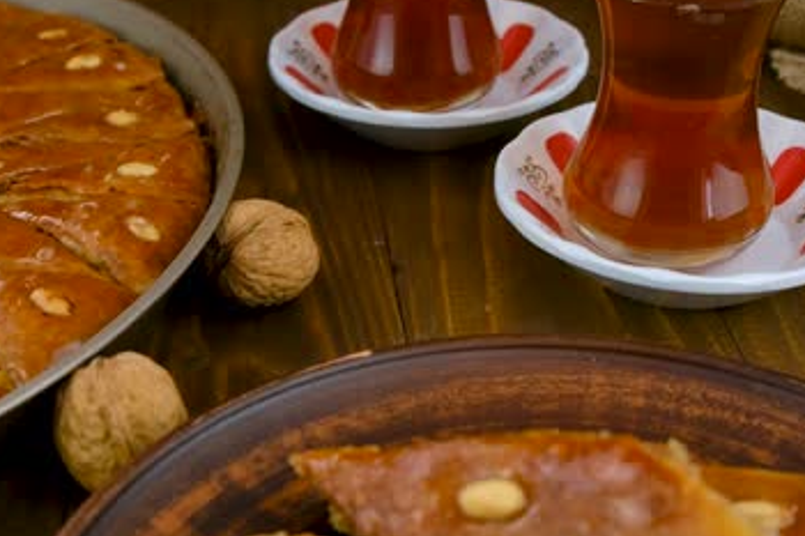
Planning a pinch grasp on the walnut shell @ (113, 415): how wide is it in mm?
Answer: 32 mm
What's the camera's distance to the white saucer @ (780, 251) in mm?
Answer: 529 mm
